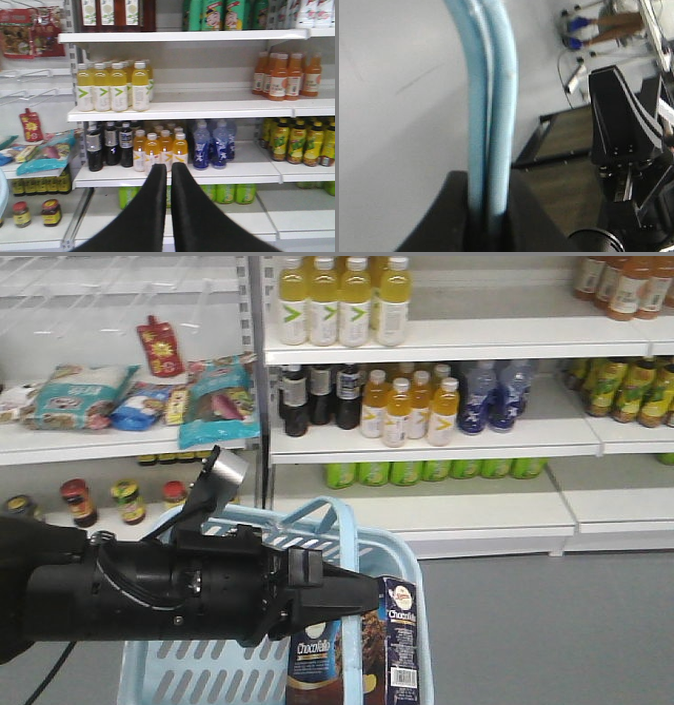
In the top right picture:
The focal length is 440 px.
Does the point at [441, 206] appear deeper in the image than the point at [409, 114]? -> no
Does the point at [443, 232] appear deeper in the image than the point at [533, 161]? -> no
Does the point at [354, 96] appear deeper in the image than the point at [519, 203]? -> yes
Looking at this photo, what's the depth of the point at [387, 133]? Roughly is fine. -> 1.6 m
